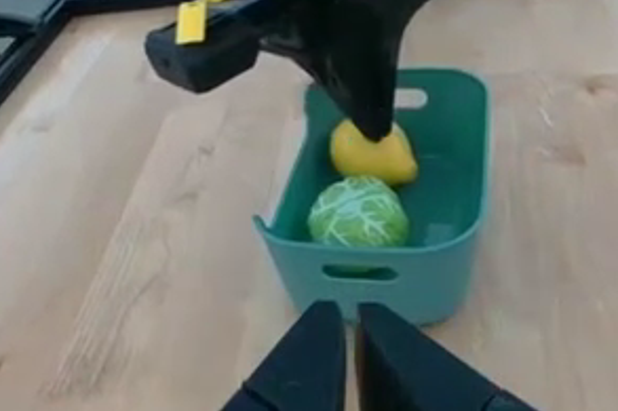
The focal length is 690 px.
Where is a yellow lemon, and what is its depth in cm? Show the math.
Position in the image: (380, 159)
Opposite edges: (329, 149), (411, 156)
Apparent size = sqrt((411 - 329)^2 + (156 - 149)^2) = 82 px
True size: about 4.6 cm
Depth = focal length * true size / apparent size = 690 * 4.6 / 82 = 38.7 cm
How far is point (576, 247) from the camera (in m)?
0.35
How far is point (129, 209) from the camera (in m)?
0.43
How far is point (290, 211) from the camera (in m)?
0.35
